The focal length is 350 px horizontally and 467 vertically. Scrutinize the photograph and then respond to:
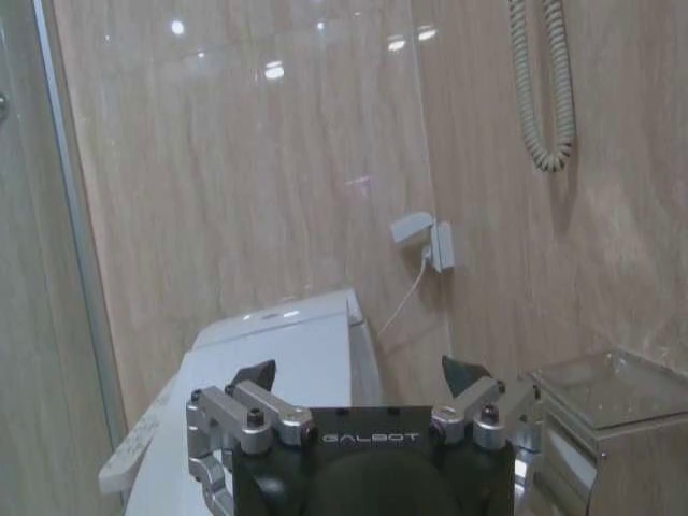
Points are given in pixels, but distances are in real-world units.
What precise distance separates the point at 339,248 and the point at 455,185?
377 mm

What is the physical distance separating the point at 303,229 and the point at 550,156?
0.764m

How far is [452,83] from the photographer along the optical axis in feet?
2.528

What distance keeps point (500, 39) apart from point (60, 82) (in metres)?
1.213

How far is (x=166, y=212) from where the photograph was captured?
105.0 cm

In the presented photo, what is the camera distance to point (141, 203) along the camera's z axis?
3.441 ft

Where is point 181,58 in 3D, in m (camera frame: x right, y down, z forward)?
(-0.512, -0.462, 1.050)

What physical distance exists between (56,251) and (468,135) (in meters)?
1.116

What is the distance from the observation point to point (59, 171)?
1003mm

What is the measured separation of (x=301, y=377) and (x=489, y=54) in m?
0.538

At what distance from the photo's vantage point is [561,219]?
430mm

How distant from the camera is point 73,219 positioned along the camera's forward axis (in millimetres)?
1017

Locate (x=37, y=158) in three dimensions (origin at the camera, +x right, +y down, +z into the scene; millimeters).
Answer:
(-873, -214, 959)

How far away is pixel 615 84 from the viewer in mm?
322

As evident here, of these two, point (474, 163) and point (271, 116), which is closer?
point (474, 163)

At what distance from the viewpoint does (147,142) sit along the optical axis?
41.37 inches

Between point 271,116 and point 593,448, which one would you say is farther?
point 271,116

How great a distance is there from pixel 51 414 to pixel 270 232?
2.238ft

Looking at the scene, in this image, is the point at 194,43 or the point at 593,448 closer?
the point at 593,448

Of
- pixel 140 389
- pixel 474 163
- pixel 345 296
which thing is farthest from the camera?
pixel 140 389

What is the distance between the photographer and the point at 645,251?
309 millimetres

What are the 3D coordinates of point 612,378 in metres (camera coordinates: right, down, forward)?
(0.240, 0.081, 0.313)

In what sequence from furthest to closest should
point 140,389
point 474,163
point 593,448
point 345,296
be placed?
1. point 140,389
2. point 345,296
3. point 474,163
4. point 593,448
